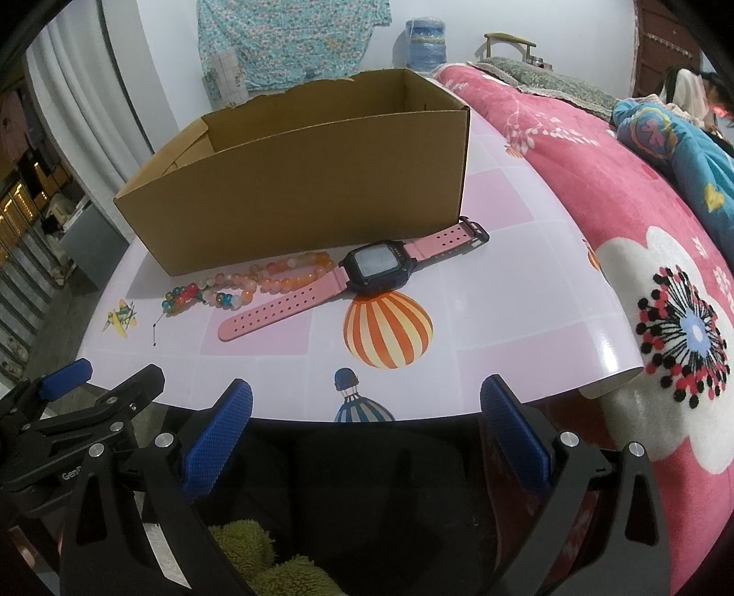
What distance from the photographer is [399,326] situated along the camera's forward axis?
191 mm

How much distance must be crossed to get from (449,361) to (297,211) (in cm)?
15.9

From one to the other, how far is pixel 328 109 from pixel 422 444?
39.0 centimetres

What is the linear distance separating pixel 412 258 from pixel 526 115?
38.4 centimetres

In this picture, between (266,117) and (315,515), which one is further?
(266,117)

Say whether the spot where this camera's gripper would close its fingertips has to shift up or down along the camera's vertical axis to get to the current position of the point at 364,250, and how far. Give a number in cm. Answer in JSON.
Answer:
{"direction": "up", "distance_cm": 7.7}

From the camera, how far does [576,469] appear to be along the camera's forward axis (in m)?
0.049

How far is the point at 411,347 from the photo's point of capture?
0.594 feet

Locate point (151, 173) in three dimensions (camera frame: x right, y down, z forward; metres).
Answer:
(-0.227, -0.139, 0.214)

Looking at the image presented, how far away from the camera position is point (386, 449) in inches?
5.85

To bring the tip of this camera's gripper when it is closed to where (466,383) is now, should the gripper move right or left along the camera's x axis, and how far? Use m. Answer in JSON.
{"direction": "right", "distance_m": 0.062}

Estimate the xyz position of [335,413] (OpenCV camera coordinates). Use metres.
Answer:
(-0.018, 0.068, 0.164)

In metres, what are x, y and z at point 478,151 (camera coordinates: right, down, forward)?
(0.143, -0.188, 0.295)

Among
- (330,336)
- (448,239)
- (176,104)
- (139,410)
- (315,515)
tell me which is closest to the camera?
(139,410)

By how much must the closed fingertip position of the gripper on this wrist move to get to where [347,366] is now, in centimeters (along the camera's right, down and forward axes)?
(-1.2, 0.5, 5.0)

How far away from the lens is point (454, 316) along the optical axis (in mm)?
189

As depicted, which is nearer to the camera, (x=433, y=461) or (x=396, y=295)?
(x=433, y=461)

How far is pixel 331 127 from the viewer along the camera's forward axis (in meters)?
0.154

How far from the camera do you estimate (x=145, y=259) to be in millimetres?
288

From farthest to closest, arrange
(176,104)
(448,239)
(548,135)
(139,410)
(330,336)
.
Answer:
(176,104) → (548,135) → (448,239) → (330,336) → (139,410)

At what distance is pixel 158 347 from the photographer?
0.207 metres

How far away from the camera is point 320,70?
143.9 centimetres

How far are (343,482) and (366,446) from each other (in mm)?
27

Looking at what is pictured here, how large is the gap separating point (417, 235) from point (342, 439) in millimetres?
171

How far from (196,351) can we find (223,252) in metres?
0.097

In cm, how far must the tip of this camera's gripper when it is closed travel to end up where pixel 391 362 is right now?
5.0

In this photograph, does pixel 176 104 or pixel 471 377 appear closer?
pixel 471 377
